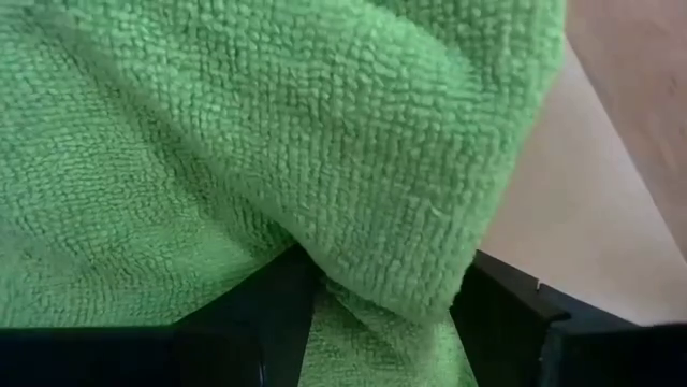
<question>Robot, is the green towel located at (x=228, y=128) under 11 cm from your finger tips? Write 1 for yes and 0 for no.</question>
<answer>1</answer>
